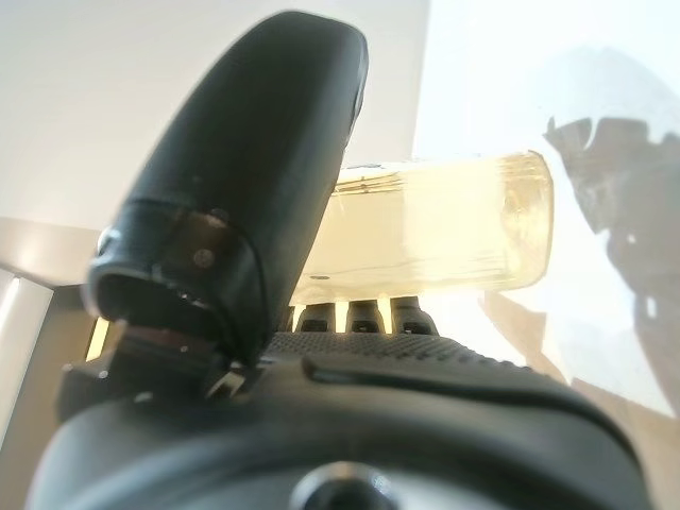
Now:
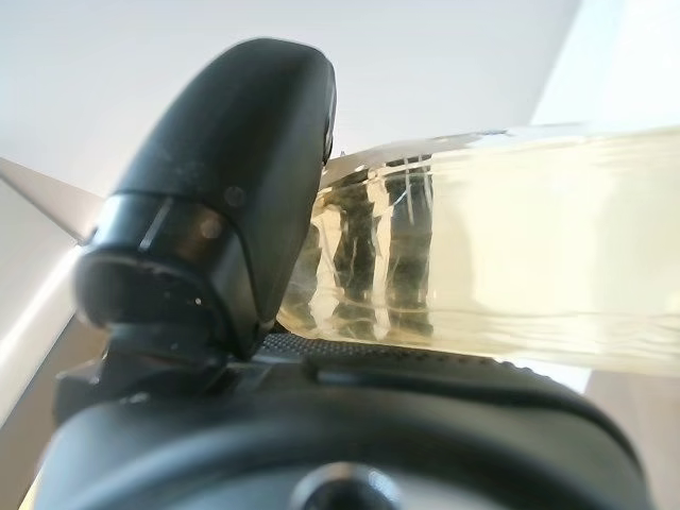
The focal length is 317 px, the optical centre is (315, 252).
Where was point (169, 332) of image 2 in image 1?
on the gripper
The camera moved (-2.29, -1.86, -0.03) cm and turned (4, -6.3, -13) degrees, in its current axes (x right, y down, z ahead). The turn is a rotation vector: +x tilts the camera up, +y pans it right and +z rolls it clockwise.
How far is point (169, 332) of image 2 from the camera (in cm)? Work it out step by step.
Same point in image 1: it moves with the camera, so can't triangulate
Estimated depth: about 5.3 cm
